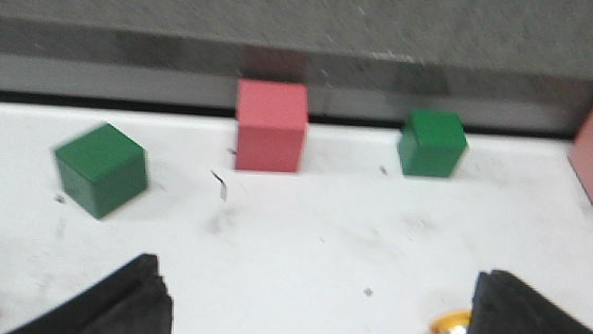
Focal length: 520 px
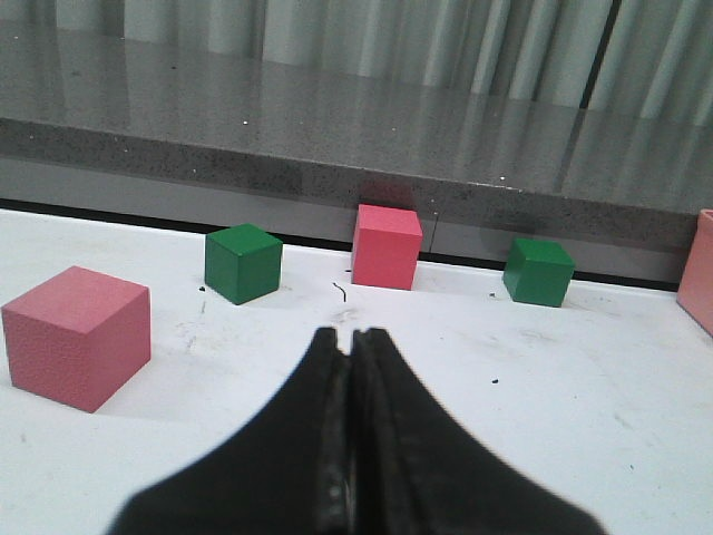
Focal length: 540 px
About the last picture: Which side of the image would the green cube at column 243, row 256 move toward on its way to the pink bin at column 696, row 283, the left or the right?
right
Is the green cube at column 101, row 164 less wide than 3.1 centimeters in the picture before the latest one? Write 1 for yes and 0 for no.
0
